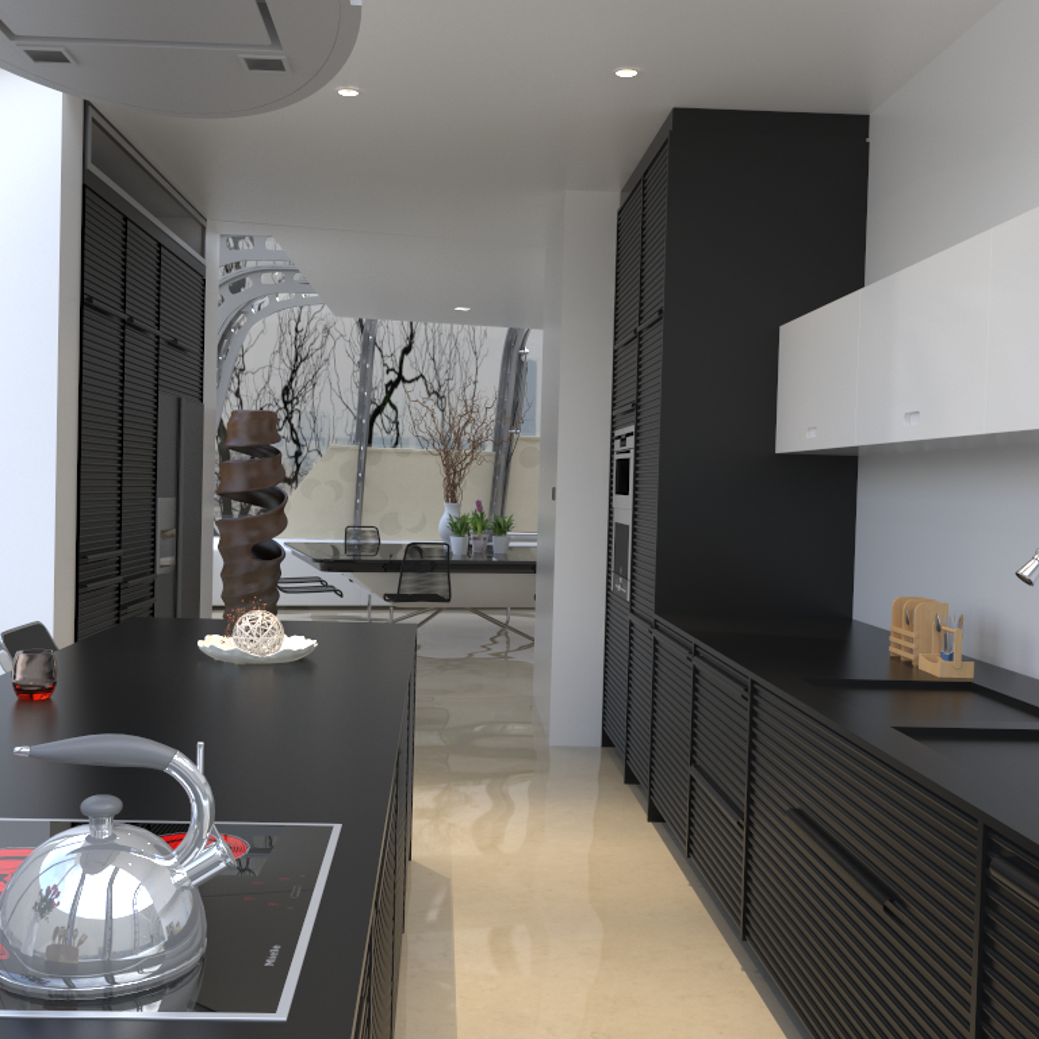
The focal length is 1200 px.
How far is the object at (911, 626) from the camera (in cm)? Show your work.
Endpoints: (915, 596), (915, 664)
Real span ≈ 20.8 cm
Span in the image = 664 - 596 = 68 px
Distance = focal length · real span / span in the image = 1200 · 20.8 / 68 = 367.1 cm
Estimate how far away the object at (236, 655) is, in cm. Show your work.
Endpoints: (198, 645), (316, 647)
Real span ≈ 33.4 cm
Span in the image = √((316 - 198)² + (647 - 645)²) = 118 px
Distance = focal length · real span / span in the image = 1200 · 33.4 / 118 = 339.7 cm
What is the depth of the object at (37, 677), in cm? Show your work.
Endpoints: (34, 648), (34, 700)
Real span ≈ 11.6 cm
Span in the image = 700 - 648 = 52 px
Distance = focal length · real span / span in the image = 1200 · 11.6 / 52 = 267.7 cm
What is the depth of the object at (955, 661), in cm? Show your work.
Endpoints: (938, 615), (938, 677)
Real span ≈ 17.7 cm
Span in the image = 677 - 615 = 62 px
Distance = focal length · real span / span in the image = 1200 · 17.7 / 62 = 342.6 cm
